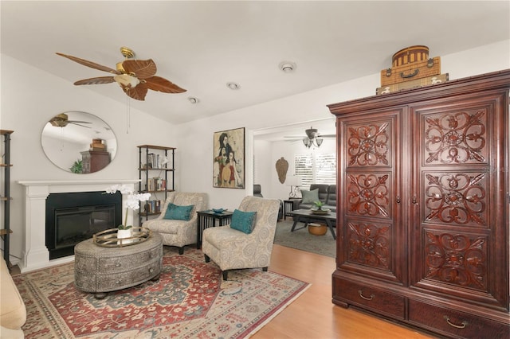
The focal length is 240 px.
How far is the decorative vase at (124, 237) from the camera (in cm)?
280.5
